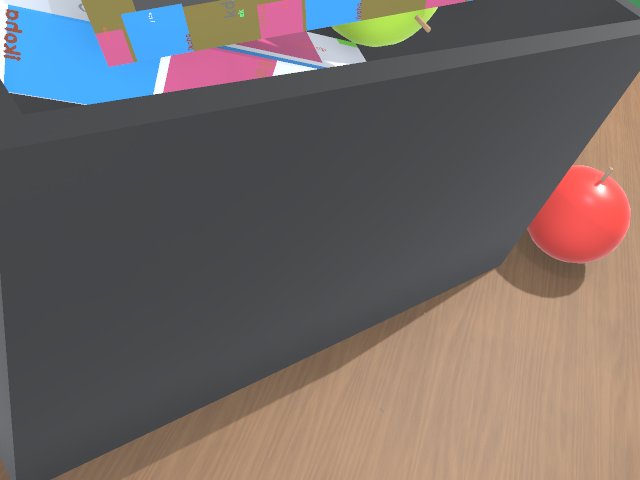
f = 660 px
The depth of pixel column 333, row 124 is 20 cm.
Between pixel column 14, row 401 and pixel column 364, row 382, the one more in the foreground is pixel column 14, row 401.
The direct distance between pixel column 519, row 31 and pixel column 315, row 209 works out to 20 cm.
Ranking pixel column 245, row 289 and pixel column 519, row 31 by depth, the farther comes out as pixel column 519, row 31.
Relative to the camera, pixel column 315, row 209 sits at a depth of 23 cm.
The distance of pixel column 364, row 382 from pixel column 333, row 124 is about 17 cm.
